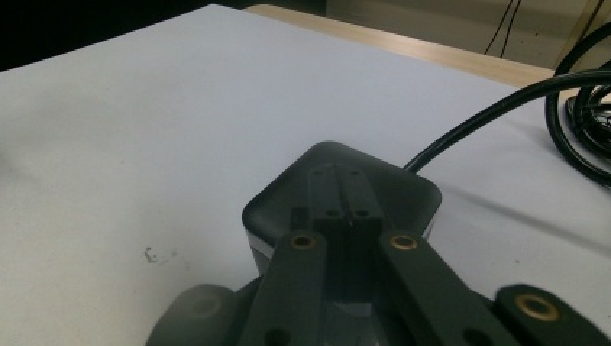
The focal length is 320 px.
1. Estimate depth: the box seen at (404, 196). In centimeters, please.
11.8
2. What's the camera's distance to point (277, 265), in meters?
0.063
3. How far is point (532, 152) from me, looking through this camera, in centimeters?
21.3
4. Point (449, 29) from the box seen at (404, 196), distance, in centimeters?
135.9
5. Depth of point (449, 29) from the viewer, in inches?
48.5
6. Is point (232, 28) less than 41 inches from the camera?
Yep
